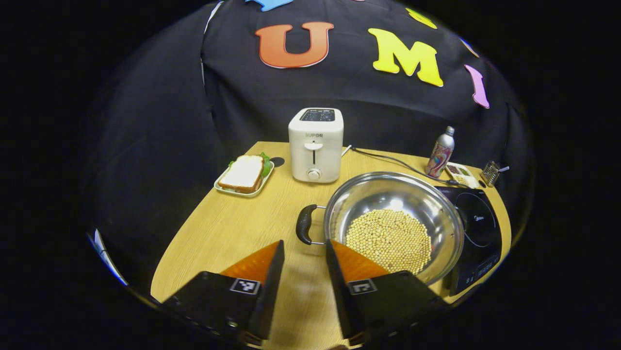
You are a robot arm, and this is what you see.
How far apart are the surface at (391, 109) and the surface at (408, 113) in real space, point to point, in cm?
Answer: ~8.2 cm
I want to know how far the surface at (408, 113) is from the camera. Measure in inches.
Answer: ~19.1 in
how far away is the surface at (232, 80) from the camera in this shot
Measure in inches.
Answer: ~17.4 in
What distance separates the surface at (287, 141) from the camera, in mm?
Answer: ~625 mm
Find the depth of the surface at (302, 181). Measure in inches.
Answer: ~14.8 in
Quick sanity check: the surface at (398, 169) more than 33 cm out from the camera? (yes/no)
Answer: yes
